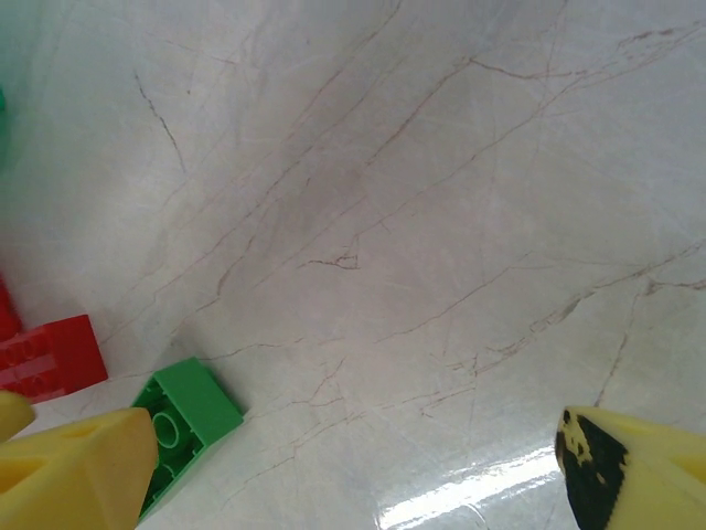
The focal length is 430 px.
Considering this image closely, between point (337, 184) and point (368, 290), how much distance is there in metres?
0.034

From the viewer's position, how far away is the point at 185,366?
0.158 m

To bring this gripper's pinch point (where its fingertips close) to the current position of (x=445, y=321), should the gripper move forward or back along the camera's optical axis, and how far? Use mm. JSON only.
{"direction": "forward", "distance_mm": 30}

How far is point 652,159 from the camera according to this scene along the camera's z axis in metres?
0.096

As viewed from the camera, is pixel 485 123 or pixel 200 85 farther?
pixel 200 85

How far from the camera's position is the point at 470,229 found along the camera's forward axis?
0.382 feet

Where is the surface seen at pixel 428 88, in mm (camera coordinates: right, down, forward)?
(22, -48, 116)

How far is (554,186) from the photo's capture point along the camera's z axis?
0.348ft

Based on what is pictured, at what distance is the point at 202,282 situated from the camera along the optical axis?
0.162 metres

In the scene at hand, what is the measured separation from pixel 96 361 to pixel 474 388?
0.166m

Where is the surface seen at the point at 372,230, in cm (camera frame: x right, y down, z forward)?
(0.7, -1.1, 12.9)

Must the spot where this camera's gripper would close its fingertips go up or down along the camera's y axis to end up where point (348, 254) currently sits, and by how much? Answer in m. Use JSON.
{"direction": "up", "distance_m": 0.039}

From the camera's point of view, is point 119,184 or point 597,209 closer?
point 597,209

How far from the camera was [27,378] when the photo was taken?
0.623 ft

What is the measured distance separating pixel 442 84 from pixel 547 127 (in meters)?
0.029

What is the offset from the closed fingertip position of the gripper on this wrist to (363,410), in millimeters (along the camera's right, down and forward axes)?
(4, 11, 46)

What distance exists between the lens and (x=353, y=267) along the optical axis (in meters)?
0.134

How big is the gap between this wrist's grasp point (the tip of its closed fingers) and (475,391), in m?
0.045

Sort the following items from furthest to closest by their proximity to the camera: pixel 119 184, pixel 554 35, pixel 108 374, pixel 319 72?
pixel 108 374 > pixel 119 184 > pixel 319 72 > pixel 554 35

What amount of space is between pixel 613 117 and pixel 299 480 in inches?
5.79

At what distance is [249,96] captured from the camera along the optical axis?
14.2 cm

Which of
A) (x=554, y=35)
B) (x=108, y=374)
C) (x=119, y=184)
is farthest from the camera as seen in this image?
(x=108, y=374)

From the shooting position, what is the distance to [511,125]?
108 mm

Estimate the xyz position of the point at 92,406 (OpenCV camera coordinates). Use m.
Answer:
(-0.123, 0.067, 0.206)

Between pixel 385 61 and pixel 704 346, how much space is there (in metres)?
0.105

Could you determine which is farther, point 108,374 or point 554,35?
point 108,374

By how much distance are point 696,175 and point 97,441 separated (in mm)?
131
